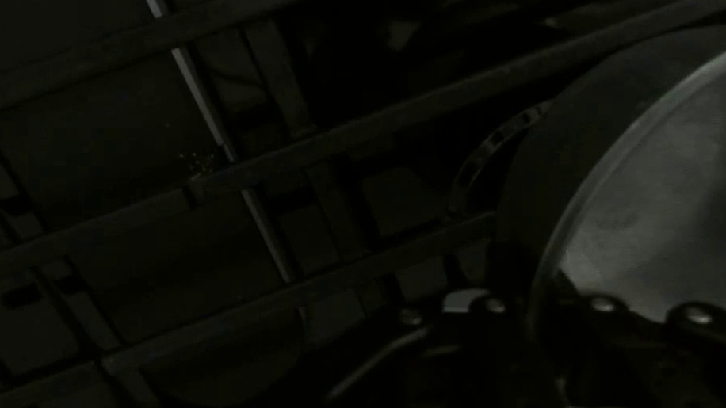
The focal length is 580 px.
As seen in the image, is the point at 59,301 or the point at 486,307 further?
the point at 59,301

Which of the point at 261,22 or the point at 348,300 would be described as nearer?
the point at 261,22

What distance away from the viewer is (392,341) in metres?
0.11

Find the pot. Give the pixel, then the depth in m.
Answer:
(693, 185), 0.205 m

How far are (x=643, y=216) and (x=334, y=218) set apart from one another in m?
0.12

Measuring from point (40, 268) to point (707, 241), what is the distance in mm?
252

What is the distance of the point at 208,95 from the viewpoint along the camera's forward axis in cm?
21.2

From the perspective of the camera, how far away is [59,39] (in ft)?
0.68

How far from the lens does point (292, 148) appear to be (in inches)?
7.93

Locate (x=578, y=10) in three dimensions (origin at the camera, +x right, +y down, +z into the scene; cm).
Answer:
(8.1, -7.3, 21.5)

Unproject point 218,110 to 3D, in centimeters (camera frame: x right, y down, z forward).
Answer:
(-5.1, -3.3, 21.4)

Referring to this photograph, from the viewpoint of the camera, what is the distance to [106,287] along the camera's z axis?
23.7 cm

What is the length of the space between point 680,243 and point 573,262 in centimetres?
4.2

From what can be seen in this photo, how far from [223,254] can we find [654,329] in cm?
16.6

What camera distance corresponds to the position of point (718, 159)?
0.20 metres

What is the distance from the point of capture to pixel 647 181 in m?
0.20

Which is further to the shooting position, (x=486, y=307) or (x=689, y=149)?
(x=689, y=149)

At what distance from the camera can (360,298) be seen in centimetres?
24.1
